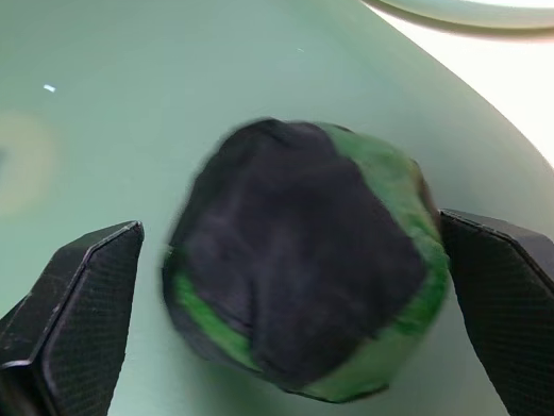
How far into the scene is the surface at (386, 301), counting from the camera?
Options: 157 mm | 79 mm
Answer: 79 mm
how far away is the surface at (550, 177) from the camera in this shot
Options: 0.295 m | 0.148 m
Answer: 0.148 m
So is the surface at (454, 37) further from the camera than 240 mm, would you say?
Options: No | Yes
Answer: No
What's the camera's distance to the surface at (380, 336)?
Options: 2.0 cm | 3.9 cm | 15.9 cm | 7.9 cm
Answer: 7.9 cm
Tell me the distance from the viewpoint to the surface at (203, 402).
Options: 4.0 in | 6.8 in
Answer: 4.0 in
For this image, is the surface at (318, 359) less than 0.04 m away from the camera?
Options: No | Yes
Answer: No
